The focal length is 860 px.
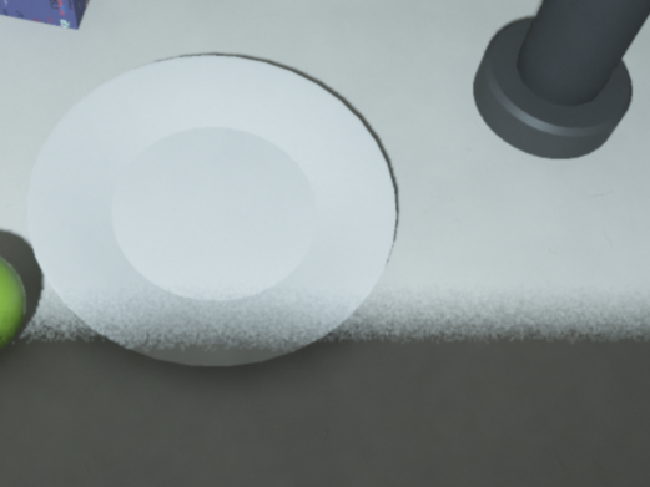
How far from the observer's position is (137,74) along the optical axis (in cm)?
57.2

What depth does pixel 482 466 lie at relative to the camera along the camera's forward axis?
1.605 ft

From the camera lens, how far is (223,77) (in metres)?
0.585

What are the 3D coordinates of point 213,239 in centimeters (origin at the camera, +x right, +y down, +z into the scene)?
(-7.0, -0.2, 53.5)

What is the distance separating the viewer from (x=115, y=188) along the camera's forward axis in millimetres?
544

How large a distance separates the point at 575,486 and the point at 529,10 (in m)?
0.370

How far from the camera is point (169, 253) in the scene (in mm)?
527

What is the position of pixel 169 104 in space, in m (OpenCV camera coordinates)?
(-0.105, -0.094, 0.574)

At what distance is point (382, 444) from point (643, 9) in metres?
0.297

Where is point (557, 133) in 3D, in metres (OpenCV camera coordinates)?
(0.154, -0.073, 0.576)

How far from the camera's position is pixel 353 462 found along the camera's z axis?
481mm

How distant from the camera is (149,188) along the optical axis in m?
0.548

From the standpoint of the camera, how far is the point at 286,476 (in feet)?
1.549

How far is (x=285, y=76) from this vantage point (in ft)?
1.926

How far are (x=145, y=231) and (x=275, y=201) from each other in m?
0.085
